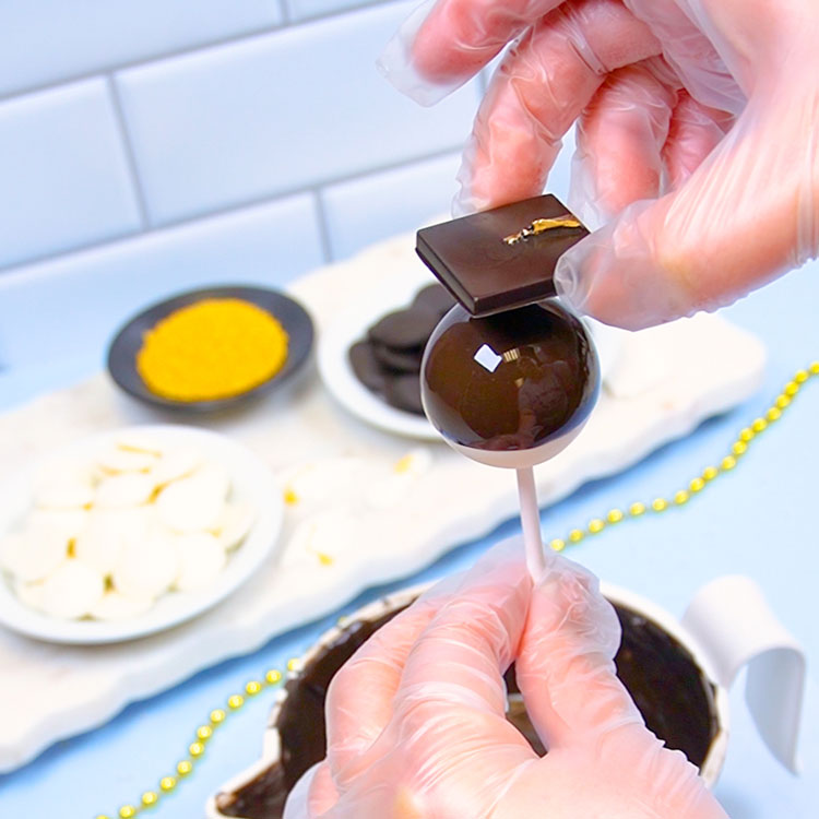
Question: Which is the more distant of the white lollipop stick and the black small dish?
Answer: the black small dish

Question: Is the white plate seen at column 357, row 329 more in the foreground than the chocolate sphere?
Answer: no

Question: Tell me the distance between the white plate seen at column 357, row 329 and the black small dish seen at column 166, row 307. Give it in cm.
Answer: roughly 7.9 cm

